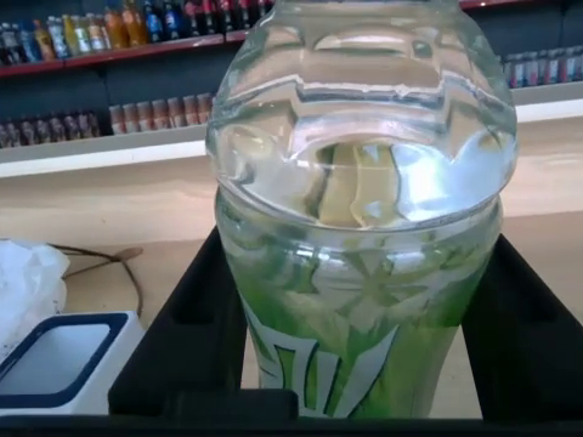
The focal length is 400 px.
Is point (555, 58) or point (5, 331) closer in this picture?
point (5, 331)

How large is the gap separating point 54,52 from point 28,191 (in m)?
1.43

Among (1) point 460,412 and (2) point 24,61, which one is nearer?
(1) point 460,412

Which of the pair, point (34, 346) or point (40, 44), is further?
point (40, 44)

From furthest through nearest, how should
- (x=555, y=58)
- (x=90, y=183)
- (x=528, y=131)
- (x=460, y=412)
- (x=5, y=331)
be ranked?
1. (x=555, y=58)
2. (x=90, y=183)
3. (x=528, y=131)
4. (x=5, y=331)
5. (x=460, y=412)

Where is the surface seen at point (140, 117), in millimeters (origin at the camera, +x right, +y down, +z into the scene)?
(-700, -472, 1922)

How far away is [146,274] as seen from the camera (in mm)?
545

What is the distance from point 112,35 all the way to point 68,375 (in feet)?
6.02

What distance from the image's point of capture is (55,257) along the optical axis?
468mm

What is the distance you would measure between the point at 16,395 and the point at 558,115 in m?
0.54

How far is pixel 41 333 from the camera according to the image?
0.33 meters

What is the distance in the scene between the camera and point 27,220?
0.69 m

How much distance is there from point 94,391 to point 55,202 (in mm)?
484

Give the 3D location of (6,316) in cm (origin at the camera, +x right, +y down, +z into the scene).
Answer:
(-31.2, 10.8, 46.3)

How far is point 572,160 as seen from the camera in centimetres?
46.7

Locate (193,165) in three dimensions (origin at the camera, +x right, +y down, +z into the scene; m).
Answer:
(-0.138, -0.075, 0.585)

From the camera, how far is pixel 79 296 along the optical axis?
52.7 centimetres

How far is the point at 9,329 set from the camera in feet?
1.27

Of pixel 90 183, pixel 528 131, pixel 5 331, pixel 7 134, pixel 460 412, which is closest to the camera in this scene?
pixel 460 412

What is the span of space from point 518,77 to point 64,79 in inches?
80.08

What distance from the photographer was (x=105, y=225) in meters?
0.66

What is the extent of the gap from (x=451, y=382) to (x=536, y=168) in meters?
0.32

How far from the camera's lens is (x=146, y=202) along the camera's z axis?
62.8 centimetres
